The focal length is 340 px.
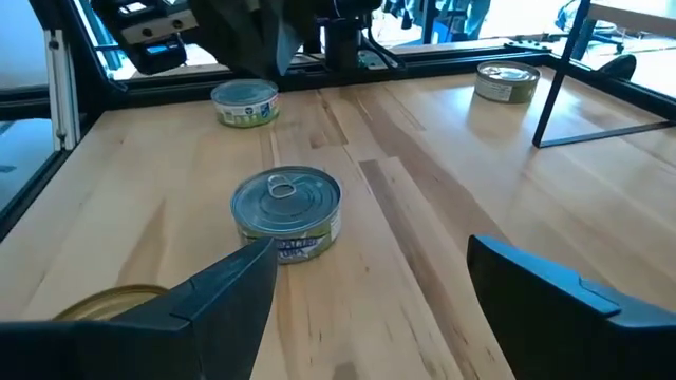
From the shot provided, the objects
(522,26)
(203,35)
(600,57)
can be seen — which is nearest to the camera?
(203,35)

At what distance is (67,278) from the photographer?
24.8cm

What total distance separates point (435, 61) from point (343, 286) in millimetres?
464

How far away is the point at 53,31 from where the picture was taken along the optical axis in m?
0.41

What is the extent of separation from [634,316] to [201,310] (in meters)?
0.08

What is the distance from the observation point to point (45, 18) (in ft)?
1.33

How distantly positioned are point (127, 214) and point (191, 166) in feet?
0.28

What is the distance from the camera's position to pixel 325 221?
0.827ft

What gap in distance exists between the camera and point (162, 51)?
0.779 ft

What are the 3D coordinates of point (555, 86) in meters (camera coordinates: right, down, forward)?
(0.215, -0.106, 0.348)

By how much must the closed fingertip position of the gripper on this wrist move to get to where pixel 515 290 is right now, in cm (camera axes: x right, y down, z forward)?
(3.0, 0.6, -2.8)

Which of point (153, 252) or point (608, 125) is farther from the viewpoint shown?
point (608, 125)

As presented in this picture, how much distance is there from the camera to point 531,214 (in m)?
0.30

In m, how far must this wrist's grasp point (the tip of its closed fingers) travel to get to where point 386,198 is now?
0.21

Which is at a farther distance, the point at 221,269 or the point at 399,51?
the point at 399,51

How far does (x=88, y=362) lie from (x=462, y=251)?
257 millimetres

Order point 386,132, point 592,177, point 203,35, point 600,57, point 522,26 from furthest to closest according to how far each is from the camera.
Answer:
point 522,26, point 600,57, point 386,132, point 592,177, point 203,35

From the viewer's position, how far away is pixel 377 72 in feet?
1.80

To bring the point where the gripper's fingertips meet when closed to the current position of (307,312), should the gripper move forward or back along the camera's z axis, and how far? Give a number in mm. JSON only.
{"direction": "forward", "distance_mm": 115}

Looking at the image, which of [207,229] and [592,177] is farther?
[592,177]

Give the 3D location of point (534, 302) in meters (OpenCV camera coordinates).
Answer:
(0.042, 0.025, 0.074)

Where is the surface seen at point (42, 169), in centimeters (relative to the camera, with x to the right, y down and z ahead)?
(-32.2, -2.2, 36.0)

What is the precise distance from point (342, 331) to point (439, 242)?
10.8 cm

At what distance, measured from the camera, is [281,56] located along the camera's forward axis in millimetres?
192

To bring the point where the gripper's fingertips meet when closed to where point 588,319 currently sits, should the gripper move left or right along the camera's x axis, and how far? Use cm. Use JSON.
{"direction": "right", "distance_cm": 3.3}

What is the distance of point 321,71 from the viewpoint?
54.1cm

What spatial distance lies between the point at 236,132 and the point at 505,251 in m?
0.39
